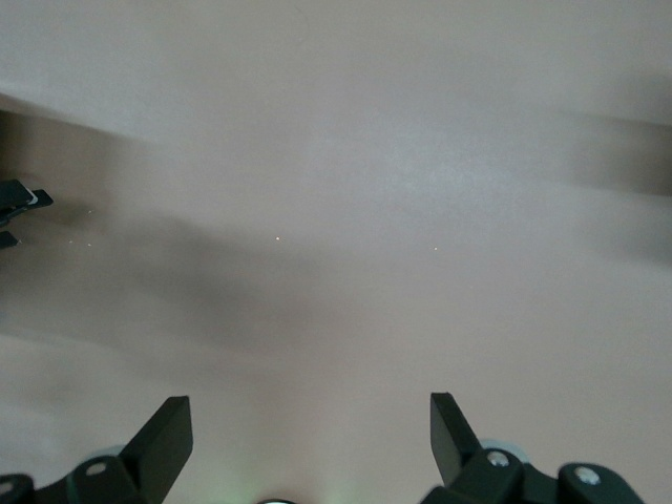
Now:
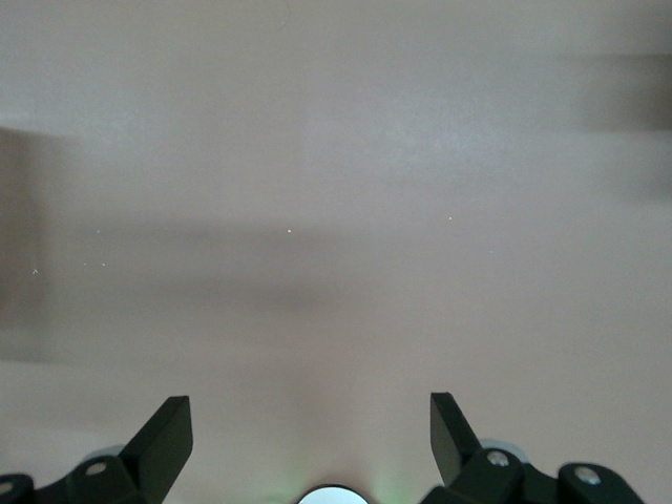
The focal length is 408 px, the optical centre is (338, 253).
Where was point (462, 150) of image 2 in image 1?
[456, 185]
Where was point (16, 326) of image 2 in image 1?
out of view
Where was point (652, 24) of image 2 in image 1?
[646, 94]
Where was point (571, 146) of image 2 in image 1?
[560, 196]
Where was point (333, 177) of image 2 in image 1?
[328, 193]
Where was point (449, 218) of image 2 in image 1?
[435, 249]
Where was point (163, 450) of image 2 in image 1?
on the gripper
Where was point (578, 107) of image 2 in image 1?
[570, 160]
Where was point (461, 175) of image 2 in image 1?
[451, 209]
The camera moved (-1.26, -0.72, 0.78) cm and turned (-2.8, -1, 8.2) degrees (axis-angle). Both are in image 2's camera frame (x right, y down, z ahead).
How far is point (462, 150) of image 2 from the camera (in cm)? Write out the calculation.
In image 1: (456, 185)
Lens distortion: small
With the camera's turn undone = (456, 185) rotated by (2.8, 1, -8.2) degrees = (452, 147)
Disparity in x = 452 - 462 = -10 px
Pixels from centre = 452 - 338 = 114 px
Depth = (focal length · move right - pixels from centre · move ahead) / disparity = (408 · (-1.26) - 114 · 0.78) / (-10) = (-514.08 - 88.92) / (-10) = -603 / (-10) = 60.3 cm
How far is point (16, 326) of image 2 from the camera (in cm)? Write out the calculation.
In image 1: out of view, so can't triangulate
Depth ≈ 70.0 cm
